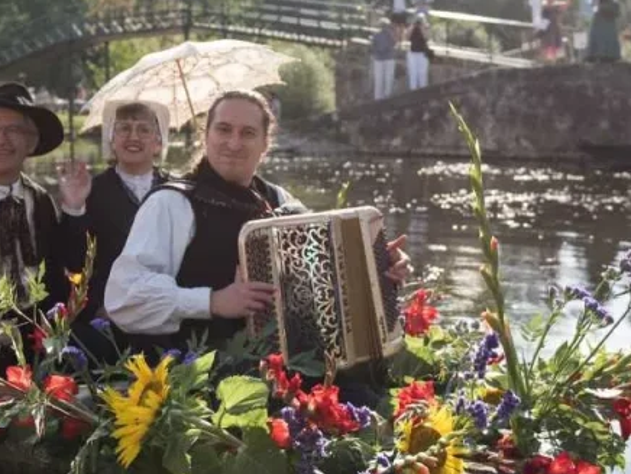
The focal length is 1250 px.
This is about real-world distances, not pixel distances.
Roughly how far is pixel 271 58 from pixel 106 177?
1.19 metres

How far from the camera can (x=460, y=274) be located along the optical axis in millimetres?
11073

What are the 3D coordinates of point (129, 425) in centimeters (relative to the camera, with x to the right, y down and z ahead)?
(-55, 56, 372)

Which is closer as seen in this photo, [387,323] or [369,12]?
[387,323]

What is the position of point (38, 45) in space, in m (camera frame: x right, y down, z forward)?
(-9.59, -6.61, 42.97)

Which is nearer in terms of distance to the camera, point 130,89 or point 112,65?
point 130,89

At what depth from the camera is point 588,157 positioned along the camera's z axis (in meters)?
24.7

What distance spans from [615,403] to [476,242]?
918 centimetres

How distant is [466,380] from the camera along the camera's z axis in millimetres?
4484

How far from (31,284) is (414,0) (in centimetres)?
2489

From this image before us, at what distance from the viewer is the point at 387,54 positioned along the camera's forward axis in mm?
29016

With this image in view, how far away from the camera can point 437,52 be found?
102 feet

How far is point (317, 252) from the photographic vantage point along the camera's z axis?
4224 millimetres

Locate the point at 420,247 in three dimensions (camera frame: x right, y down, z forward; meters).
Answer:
(1.09, 0.10, 12.99)

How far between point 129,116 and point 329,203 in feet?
35.6

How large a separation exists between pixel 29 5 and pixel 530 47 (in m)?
39.4

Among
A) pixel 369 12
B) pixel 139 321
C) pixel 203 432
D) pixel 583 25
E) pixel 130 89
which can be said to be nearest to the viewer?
pixel 203 432

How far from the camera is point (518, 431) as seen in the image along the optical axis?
400cm

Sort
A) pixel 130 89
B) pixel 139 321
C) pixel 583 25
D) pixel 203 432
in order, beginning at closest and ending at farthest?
pixel 203 432, pixel 139 321, pixel 130 89, pixel 583 25

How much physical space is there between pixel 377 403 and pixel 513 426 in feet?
1.72

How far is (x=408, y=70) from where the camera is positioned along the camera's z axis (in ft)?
95.4

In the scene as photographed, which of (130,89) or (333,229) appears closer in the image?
(333,229)

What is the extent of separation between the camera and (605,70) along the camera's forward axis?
25.0 m
